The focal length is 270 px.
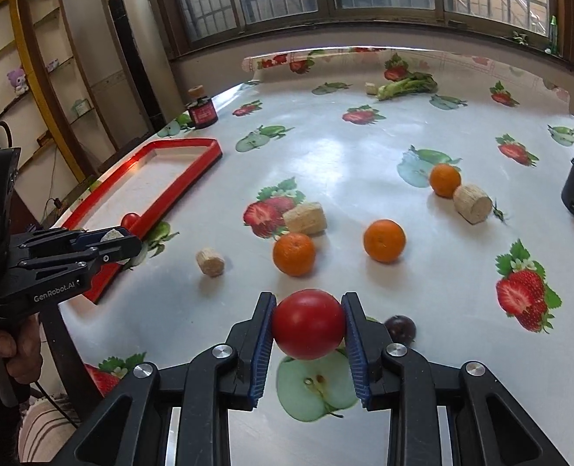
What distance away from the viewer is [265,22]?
4.498ft

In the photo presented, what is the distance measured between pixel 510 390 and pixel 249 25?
2087 mm

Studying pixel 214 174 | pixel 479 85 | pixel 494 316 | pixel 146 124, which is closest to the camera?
pixel 494 316

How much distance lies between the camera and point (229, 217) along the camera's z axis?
0.304 m

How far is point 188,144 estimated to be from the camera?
0.437 meters

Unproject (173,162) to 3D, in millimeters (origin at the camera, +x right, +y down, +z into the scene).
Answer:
(-206, -126, 444)

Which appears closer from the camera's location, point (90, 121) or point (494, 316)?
point (494, 316)

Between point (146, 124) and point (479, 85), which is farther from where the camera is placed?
point (146, 124)

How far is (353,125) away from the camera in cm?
39.6

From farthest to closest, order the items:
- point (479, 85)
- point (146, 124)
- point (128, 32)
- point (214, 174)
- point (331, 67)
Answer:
point (146, 124) → point (128, 32) → point (331, 67) → point (479, 85) → point (214, 174)

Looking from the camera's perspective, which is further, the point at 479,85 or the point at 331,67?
the point at 331,67

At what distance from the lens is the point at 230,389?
65 mm

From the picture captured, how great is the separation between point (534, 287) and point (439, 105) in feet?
1.303

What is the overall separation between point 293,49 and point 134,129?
5.085 feet

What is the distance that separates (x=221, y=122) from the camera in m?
0.538

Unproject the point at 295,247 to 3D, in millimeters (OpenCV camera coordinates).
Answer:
(7, 12, 216)

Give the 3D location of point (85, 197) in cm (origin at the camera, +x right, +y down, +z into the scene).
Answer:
(-41.2, -7.0, 43.0)

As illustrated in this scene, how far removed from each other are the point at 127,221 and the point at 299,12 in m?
1.728

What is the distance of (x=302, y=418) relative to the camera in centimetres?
14.9

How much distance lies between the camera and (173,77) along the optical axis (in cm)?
178.1

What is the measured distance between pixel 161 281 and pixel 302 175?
20.7 centimetres

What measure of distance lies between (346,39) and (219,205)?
133.5 centimetres

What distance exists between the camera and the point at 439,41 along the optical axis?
87.3 cm
